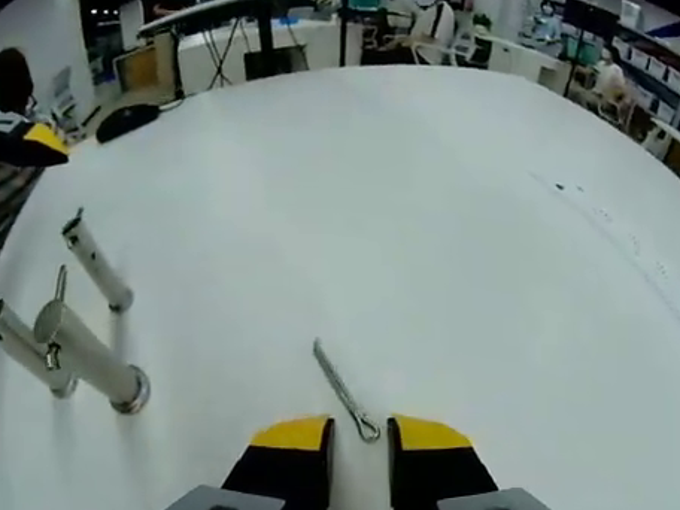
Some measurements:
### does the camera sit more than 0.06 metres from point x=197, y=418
Yes.

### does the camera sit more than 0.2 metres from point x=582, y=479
No.

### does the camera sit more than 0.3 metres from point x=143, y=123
Yes.

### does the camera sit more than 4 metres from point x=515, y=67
No.

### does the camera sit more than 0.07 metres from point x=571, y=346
Yes.

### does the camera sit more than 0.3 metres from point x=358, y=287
No.

